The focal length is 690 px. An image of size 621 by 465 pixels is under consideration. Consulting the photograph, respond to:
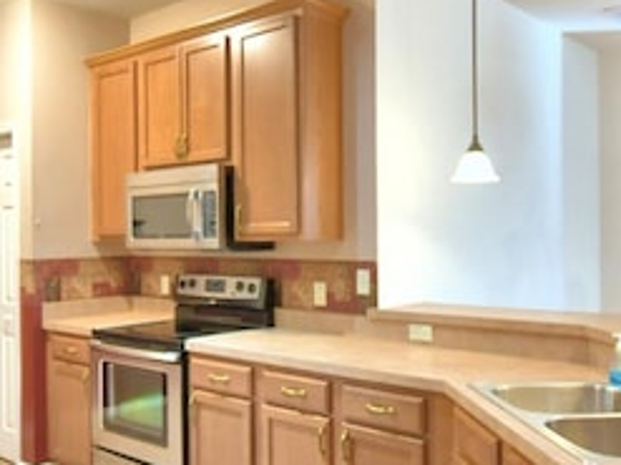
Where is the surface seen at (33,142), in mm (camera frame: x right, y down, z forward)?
(-1655, -540, 4070)

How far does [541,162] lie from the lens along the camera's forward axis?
503 centimetres

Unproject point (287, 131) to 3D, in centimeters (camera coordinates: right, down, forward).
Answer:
(-11, -48, 329)

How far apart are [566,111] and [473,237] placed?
1.76m

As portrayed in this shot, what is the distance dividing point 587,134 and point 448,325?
3087mm

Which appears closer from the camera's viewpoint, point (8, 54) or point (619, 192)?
point (8, 54)

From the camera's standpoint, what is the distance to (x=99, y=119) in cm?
425

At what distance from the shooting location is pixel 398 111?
350 cm

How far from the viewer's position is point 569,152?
5.32 m

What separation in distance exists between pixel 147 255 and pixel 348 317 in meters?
1.62

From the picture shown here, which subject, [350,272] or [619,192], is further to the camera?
[619,192]

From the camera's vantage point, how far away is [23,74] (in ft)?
13.4

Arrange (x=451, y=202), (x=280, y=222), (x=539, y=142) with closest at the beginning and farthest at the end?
(x=280, y=222) < (x=451, y=202) < (x=539, y=142)

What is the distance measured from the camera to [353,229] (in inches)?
135

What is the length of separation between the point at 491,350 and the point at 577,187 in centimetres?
287

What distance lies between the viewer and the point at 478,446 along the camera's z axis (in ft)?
6.94

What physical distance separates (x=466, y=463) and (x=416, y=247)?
1570 mm

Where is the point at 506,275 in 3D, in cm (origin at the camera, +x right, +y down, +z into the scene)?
(127, 28, 456)

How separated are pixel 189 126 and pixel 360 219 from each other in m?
1.06

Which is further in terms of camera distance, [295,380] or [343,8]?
[343,8]

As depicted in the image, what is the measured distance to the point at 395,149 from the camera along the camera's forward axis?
3488mm

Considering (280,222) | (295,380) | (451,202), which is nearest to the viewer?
(295,380)

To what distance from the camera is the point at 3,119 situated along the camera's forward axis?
424cm
